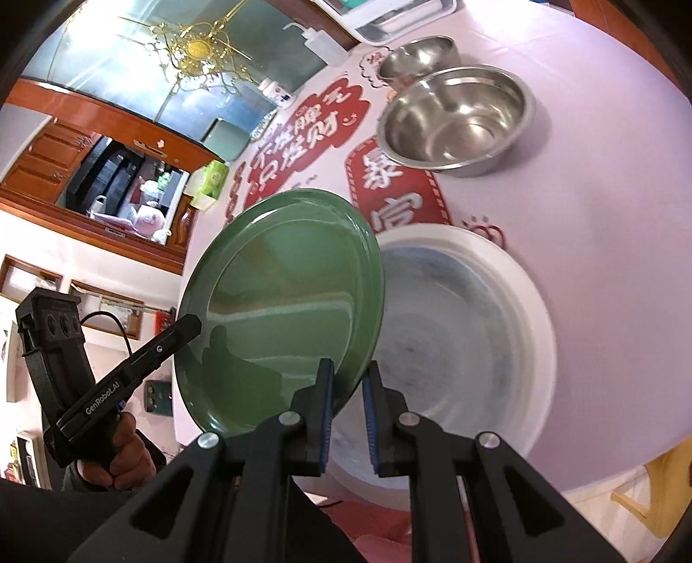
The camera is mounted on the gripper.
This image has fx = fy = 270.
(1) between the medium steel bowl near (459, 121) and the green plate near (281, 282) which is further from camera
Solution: The medium steel bowl
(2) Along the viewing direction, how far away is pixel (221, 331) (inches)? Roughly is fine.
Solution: 7 in
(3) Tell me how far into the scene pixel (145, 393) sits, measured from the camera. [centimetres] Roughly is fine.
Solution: 123 cm
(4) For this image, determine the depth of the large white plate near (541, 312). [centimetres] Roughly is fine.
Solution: 13 cm
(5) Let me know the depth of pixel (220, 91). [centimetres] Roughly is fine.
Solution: 55 cm
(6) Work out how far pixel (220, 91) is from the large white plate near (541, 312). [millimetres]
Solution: 918 mm
